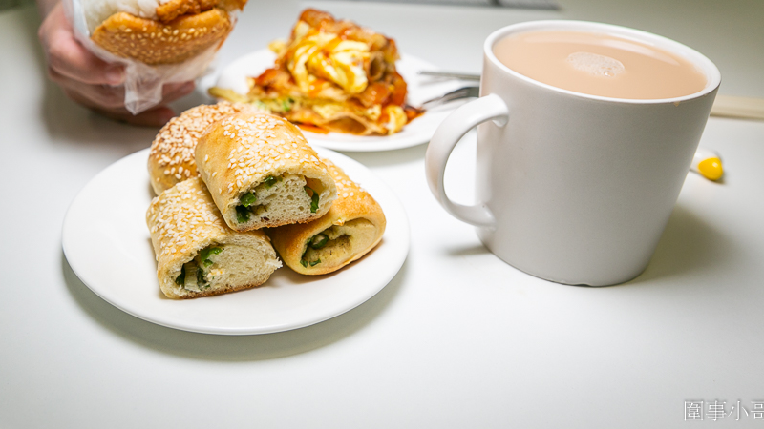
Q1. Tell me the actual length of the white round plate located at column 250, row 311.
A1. It comes to about 156 millimetres.

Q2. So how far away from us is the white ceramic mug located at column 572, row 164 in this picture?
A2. Its depth is about 386 millimetres.

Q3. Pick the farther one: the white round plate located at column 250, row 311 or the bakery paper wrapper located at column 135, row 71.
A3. The bakery paper wrapper.

